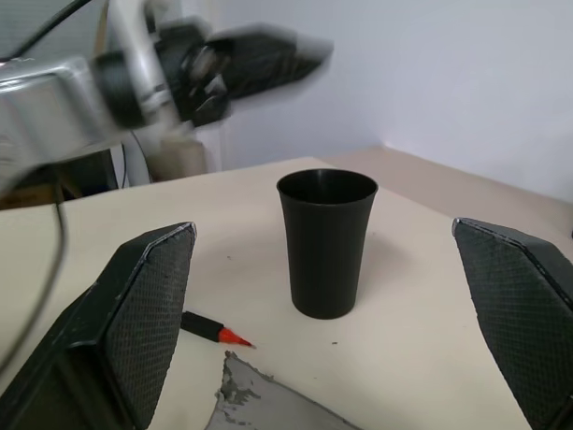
[INFO] nearest to cam (the spot at column 236, row 349|the spot at column 523, row 322): the spot at column 523, row 322
[INFO] greater camera distance (the spot at column 552, row 384, the spot at column 252, row 380): the spot at column 252, row 380
[INFO] measured depth of the spot at column 334, row 422: 228 mm
[INFO] front-most of the spot at column 299, row 422, the spot at column 135, row 70: the spot at column 135, row 70
[INFO] the spot at column 334, row 422 ↔ the spot at column 552, row 384 distance: 193 mm
[INFO] d(the spot at column 236, row 349, the spot at column 252, row 380): 41 mm
